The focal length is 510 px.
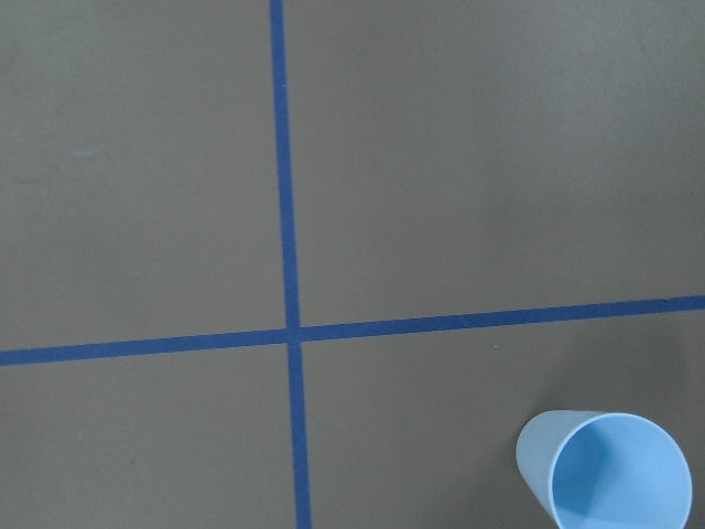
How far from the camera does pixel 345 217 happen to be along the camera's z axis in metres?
0.365

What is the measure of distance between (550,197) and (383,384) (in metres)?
0.179

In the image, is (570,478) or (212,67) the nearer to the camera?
(570,478)

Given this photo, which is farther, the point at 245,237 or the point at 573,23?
the point at 573,23

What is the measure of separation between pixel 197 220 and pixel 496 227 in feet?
0.698

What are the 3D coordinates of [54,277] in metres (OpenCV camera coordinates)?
(-0.208, 0.007, 0.356)

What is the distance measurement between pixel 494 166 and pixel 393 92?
9.2 cm

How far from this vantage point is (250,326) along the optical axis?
1.164 feet

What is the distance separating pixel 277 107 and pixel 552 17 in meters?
0.220

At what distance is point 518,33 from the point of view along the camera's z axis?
0.385 meters

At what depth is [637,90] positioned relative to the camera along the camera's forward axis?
38.1 centimetres

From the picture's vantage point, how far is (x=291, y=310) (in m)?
0.357

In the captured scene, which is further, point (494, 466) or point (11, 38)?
point (11, 38)

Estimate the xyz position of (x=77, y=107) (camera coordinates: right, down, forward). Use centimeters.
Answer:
(-19.9, -11.6, 37.0)

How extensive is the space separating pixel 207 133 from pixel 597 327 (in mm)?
310

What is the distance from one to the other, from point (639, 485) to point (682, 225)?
18.5cm

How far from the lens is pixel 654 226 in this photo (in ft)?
1.211

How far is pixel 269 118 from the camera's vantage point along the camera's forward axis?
14.66 inches

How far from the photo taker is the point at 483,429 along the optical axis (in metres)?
0.350

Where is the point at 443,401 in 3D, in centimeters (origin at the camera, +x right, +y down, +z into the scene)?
(6.2, 9.3, 35.2)

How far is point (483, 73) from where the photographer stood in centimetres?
38.0
